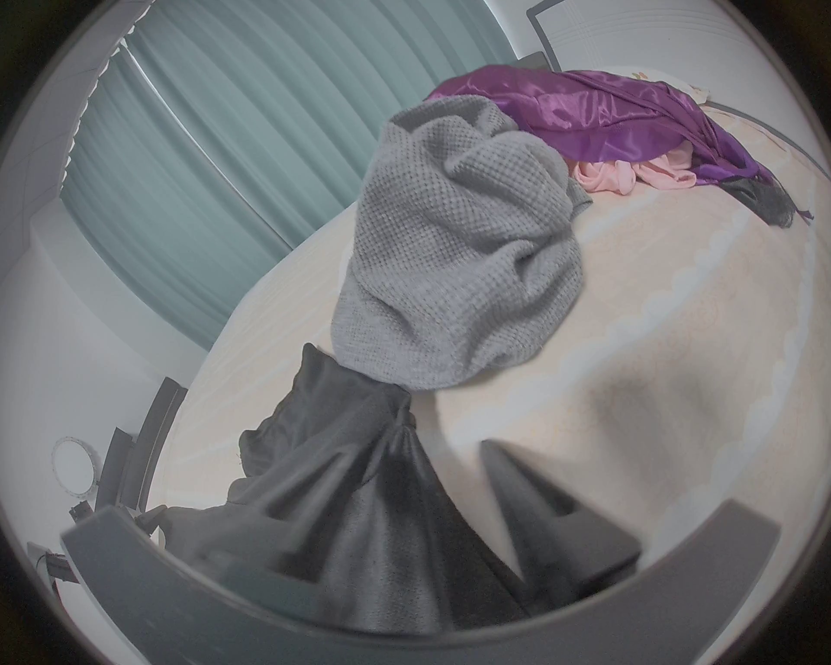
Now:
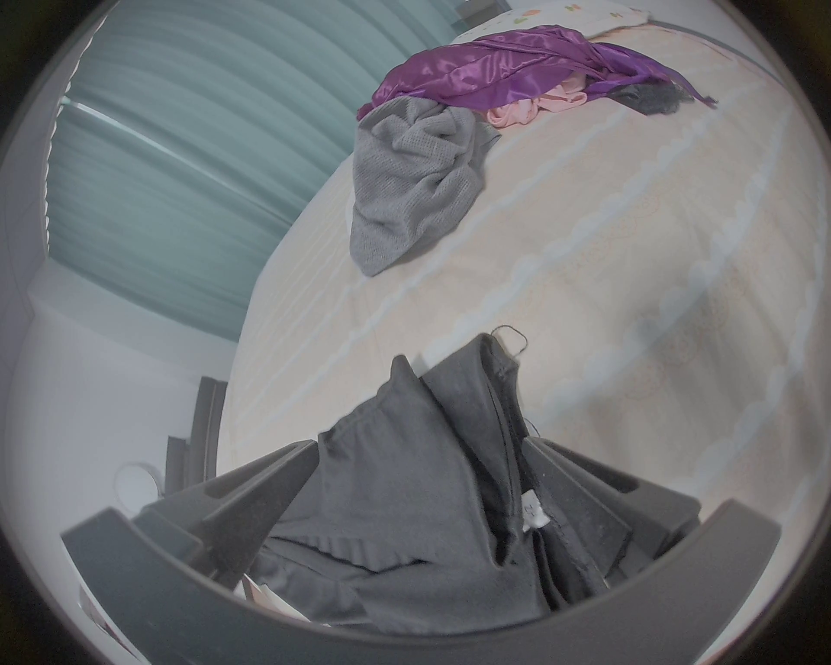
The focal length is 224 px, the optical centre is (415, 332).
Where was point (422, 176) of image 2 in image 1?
[502, 241]
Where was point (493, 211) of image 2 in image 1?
[614, 343]
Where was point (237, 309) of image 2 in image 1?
[218, 319]
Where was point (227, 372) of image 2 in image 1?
[192, 380]
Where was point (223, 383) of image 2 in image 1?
[184, 391]
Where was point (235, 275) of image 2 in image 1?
[224, 285]
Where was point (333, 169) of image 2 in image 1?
[348, 203]
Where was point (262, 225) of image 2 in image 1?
[261, 242]
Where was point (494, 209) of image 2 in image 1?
[617, 341]
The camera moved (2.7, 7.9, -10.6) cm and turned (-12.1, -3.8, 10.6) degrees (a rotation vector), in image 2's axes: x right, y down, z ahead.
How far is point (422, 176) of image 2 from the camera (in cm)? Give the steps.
Match in image 1: (502, 241)
Lens distortion: too large to triangulate
Depth by eye ≈ 18.5 cm
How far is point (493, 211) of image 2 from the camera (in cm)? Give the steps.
Match in image 1: (614, 343)
Lens distortion: too large to triangulate
Depth by eye ≈ 18.1 cm
